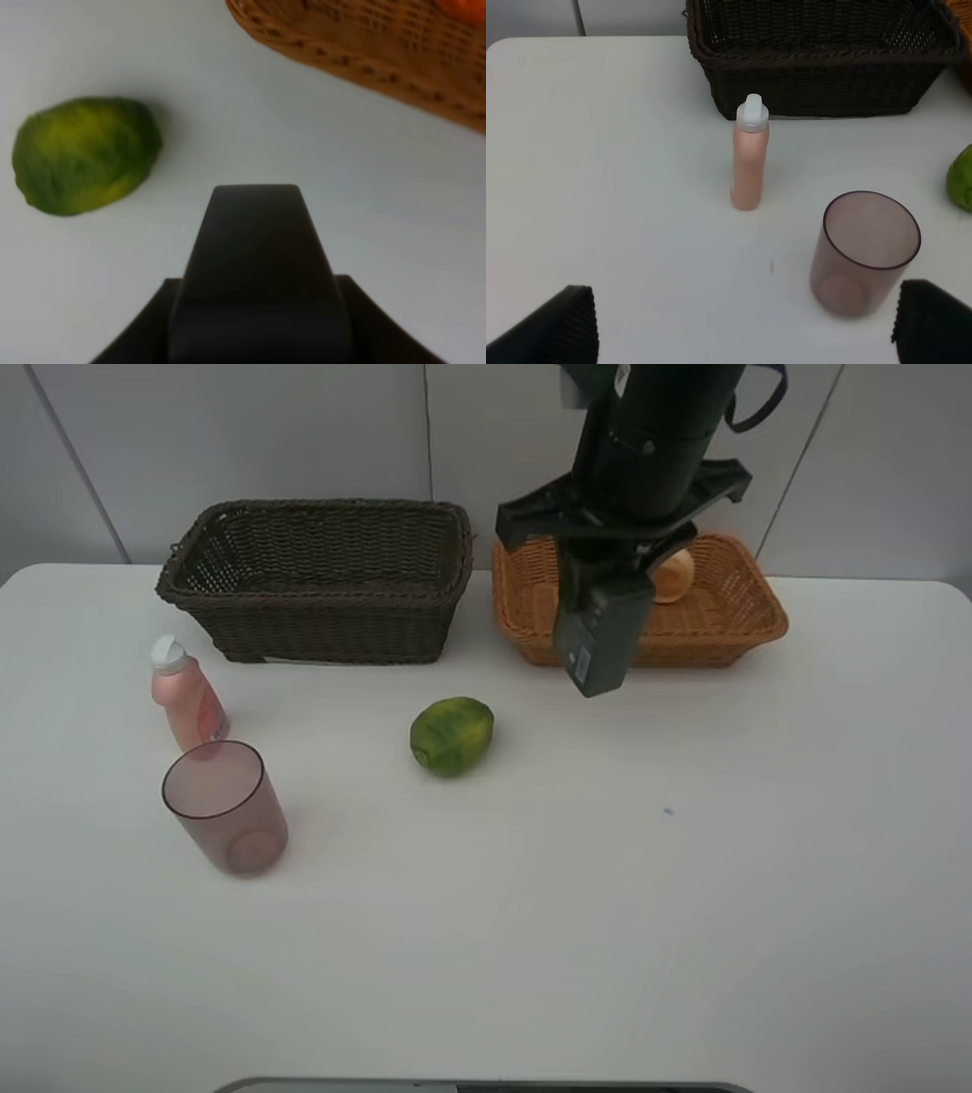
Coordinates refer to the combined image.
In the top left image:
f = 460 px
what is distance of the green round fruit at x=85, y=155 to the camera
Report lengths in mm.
238 mm, roughly.
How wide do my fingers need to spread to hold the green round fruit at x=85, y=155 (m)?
Around 0.060 m, I'd say.
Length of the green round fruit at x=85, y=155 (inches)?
3.3 in.
